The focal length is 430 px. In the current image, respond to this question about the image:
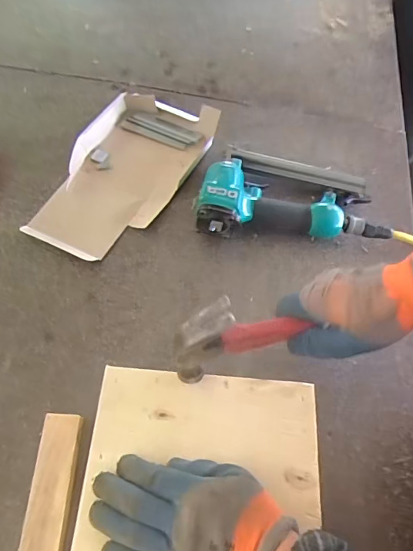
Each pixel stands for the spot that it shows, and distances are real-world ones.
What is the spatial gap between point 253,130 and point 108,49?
334 mm

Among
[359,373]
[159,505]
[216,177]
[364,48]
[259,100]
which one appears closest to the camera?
[159,505]

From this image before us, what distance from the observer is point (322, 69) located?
0.790m

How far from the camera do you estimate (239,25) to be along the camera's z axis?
2.713ft

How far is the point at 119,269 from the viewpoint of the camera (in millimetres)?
560

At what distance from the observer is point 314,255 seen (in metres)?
0.585

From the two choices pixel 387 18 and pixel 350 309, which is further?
pixel 387 18

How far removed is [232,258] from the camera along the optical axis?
0.571 m

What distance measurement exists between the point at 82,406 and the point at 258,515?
0.219 m

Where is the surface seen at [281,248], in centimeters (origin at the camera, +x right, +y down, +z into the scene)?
(10.3, -3.7, 58.8)

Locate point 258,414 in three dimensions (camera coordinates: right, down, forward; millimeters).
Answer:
(55, 147, 455)

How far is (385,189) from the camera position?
0.649 meters

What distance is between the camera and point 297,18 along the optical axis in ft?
2.772

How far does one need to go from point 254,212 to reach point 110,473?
1.169 ft

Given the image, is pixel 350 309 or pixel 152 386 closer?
pixel 350 309

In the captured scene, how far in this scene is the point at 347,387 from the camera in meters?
0.503

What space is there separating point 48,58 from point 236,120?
0.364 m

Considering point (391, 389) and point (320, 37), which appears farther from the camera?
point (320, 37)

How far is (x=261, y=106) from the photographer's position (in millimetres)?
732

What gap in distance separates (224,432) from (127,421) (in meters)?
0.102

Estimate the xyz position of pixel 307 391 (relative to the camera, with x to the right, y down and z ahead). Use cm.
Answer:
(11.1, 12.7, 46.9)

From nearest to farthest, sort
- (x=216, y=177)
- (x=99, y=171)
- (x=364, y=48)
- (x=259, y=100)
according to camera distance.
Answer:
(x=216, y=177) → (x=99, y=171) → (x=259, y=100) → (x=364, y=48)

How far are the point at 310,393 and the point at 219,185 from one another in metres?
0.280
